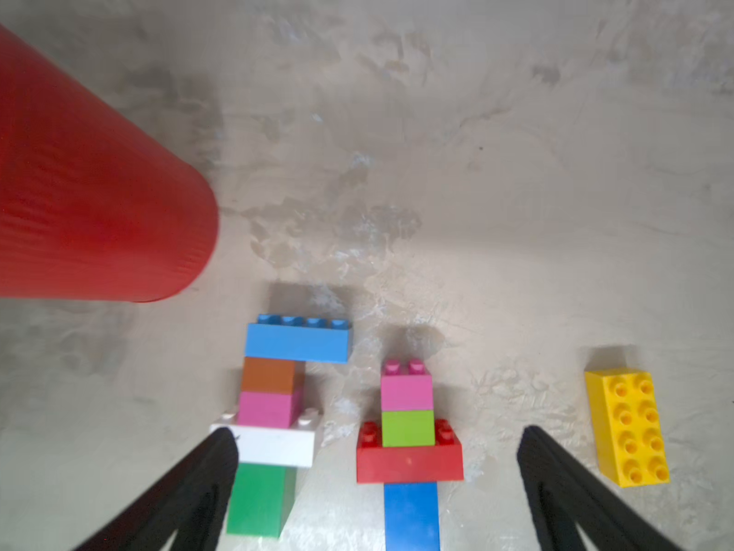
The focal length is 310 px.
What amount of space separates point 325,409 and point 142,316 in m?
0.152

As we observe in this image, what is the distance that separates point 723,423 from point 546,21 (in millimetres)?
321

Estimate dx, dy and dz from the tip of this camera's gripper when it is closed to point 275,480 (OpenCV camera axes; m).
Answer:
(-0.059, 0.066, 0.095)

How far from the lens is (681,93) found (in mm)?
247

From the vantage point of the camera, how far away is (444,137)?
247mm

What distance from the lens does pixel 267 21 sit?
0.864 ft

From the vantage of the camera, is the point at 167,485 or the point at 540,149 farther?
the point at 540,149

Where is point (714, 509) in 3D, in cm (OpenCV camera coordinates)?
(24.1, 15.1, 20.8)

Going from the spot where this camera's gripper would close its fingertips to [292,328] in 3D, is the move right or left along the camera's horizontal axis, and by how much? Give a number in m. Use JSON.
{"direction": "left", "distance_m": 0.051}

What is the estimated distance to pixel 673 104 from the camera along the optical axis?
245 mm

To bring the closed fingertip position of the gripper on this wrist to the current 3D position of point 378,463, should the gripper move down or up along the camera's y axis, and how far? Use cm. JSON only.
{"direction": "down", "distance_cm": 5.7}

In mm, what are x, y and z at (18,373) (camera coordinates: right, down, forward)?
(-257, 67, 238)

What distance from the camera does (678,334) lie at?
0.220 metres

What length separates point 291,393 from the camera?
0.197 meters

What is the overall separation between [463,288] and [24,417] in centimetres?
33.2

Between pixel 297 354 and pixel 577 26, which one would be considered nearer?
pixel 297 354

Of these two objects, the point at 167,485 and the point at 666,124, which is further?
the point at 666,124

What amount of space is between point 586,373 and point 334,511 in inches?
7.90

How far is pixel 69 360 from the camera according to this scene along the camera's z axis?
0.777 ft

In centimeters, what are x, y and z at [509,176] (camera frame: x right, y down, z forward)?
(11.3, -7.3, 24.0)

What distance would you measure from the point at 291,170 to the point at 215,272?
0.093 meters

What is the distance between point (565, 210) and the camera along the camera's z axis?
0.235 meters

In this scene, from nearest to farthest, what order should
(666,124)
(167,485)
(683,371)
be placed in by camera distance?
(167,485) → (683,371) → (666,124)

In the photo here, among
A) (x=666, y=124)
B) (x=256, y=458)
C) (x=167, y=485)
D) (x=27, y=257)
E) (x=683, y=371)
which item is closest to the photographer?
(x=167, y=485)

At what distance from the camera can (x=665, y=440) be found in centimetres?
21.3

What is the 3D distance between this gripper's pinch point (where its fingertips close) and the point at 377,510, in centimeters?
15.9

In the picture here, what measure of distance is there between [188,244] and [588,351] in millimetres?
292
